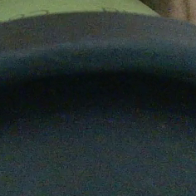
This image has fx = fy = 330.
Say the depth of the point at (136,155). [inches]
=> About 2 inches from the camera.
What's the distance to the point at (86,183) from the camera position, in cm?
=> I'd estimate 5 centimetres.
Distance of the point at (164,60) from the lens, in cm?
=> Around 6 centimetres.
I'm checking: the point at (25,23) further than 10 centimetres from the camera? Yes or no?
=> No
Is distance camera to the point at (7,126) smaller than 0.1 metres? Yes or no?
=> Yes
